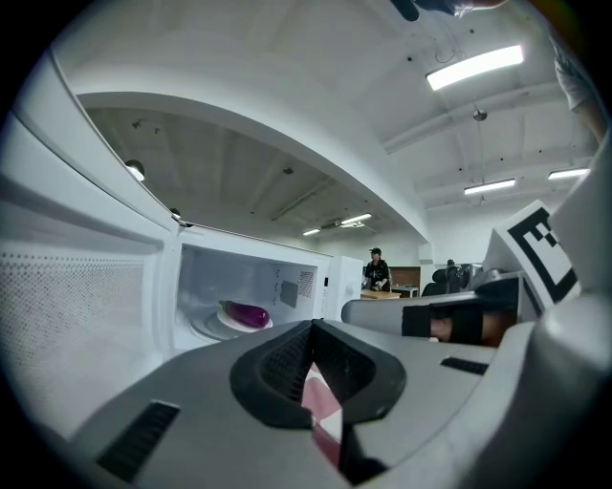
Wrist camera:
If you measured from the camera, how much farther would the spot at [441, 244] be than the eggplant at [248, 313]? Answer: 2.90m
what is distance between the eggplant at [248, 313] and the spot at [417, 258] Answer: 4.81m
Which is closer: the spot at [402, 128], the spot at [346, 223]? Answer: the spot at [402, 128]
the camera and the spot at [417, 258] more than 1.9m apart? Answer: yes
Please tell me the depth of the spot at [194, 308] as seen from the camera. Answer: 0.34m
